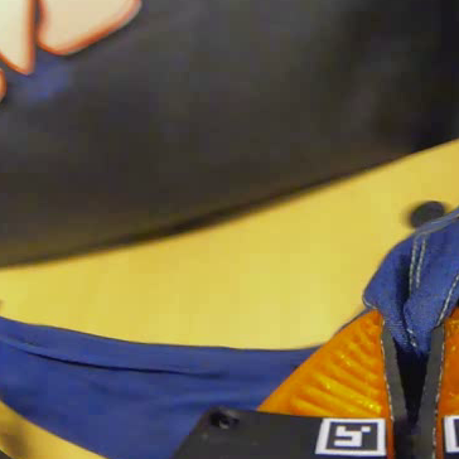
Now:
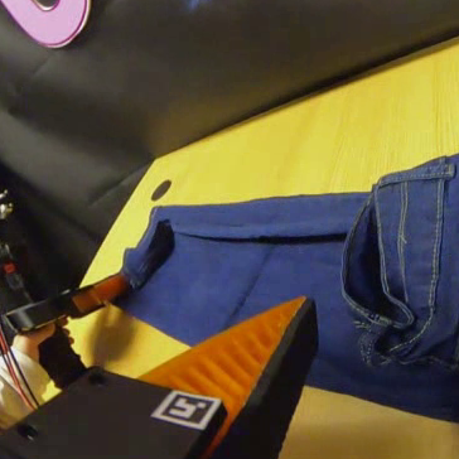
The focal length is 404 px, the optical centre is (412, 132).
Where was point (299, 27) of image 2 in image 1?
[72, 188]
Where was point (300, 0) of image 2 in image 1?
[70, 167]
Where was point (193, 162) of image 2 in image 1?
[14, 286]
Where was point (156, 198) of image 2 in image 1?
out of view
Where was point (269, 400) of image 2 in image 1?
on the gripper
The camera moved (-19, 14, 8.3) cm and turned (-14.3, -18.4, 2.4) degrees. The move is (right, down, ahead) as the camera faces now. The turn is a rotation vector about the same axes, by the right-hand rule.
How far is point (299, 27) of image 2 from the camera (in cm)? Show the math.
Match in image 1: (72, 188)
Lens distortion: too large to triangulate
Depth ≈ 49.7 cm
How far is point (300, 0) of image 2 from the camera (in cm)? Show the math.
Match in image 1: (70, 167)
Lens distortion: too large to triangulate
Depth ≈ 47.3 cm
